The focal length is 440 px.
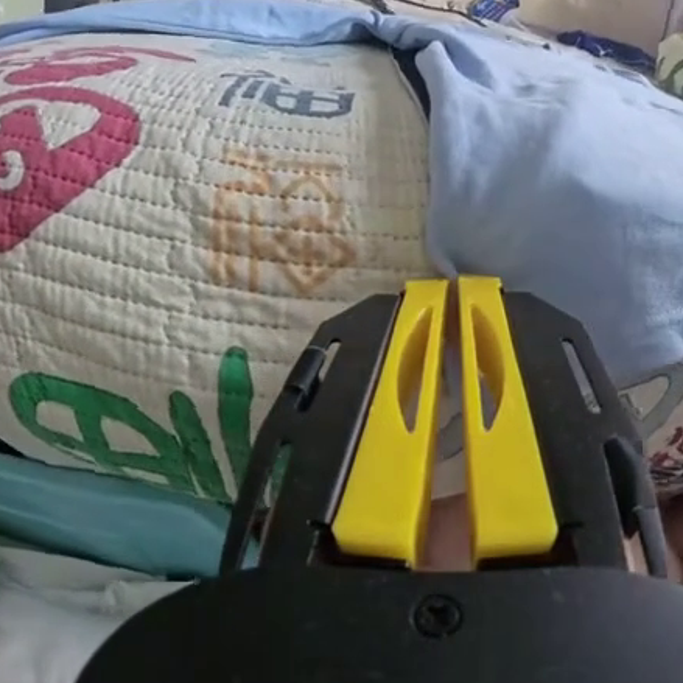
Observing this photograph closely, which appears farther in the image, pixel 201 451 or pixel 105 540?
pixel 105 540

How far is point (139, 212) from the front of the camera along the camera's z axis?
0.563 ft

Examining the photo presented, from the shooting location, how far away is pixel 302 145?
19.2 cm

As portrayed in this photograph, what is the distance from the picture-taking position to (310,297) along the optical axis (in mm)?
178

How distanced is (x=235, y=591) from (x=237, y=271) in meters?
0.135

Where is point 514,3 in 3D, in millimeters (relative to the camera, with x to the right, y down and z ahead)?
(788, -1689, 1646)

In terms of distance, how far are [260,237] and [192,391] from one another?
0.067 metres

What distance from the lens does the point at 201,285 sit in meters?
0.174

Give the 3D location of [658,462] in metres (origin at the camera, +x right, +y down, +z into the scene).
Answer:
(0.213, 0.094, 0.247)

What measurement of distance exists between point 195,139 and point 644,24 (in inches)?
108.07

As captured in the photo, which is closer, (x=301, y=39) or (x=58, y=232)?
(x=58, y=232)

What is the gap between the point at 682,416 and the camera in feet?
0.704

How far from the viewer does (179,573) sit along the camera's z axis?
341 mm

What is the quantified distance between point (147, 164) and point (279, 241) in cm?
7.1

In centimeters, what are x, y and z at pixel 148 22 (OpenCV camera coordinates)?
(-19.1, -26.8, 31.3)

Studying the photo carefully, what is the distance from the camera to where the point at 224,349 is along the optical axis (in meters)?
0.174

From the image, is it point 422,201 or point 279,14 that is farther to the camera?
point 279,14

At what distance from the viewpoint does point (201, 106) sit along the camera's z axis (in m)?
0.199

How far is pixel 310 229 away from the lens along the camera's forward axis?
178mm

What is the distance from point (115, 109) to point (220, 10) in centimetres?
24.6
